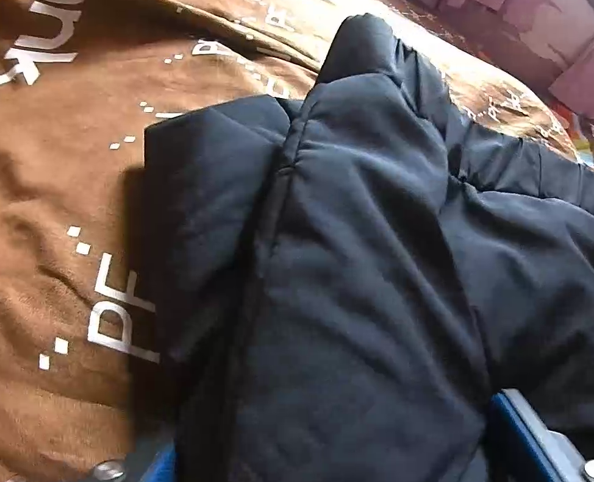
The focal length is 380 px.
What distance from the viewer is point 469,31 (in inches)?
36.72

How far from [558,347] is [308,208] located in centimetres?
9.4

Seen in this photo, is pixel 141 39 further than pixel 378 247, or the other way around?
pixel 141 39

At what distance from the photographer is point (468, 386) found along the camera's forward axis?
0.093m

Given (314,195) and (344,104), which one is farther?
(344,104)

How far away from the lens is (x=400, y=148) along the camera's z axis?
0.120 meters

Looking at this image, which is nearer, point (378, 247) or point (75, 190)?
point (378, 247)

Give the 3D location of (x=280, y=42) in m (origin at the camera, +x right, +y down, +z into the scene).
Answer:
(-0.017, -0.149, 0.255)

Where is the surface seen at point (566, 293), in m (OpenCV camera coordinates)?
(0.095, 0.016, 0.108)

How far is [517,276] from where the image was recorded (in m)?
0.113

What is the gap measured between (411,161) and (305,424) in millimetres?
87

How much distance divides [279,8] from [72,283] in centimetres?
27.9

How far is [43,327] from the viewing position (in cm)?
9.6

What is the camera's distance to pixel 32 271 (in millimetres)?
107

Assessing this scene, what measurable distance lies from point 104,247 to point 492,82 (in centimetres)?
53.0

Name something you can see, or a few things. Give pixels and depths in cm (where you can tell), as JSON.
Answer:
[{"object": "brown printed blanket", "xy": [7, 209]}, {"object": "dark navy padded jacket", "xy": [373, 258], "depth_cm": 9.6}]

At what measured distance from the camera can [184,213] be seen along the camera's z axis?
0.371 ft

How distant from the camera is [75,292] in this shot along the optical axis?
0.355 ft
